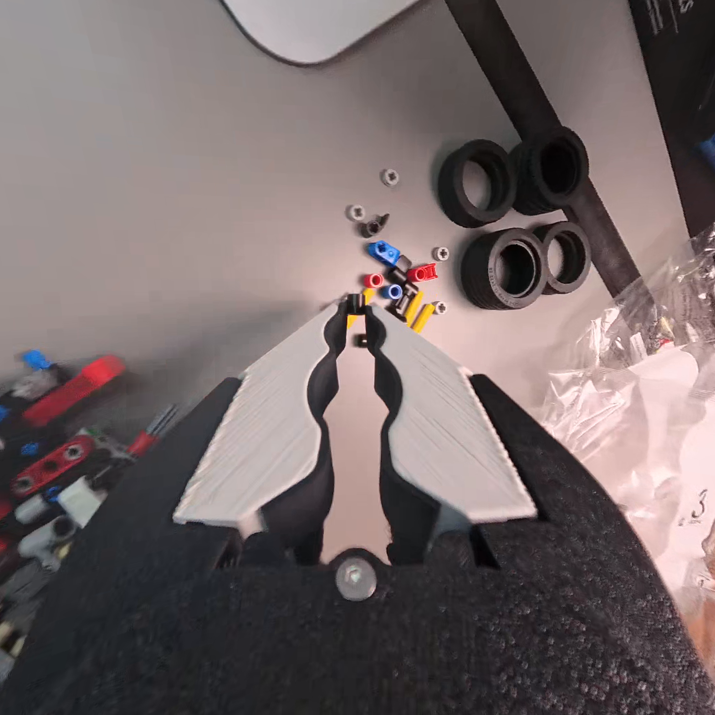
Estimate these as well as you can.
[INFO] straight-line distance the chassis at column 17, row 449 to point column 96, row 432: 22 millimeters
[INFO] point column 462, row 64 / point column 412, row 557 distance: 265 millimeters
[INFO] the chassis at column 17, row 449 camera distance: 126 millimeters
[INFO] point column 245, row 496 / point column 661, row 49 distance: 351 millimeters
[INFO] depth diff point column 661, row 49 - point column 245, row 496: 160 millimeters
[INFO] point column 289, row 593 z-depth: 51 millimeters
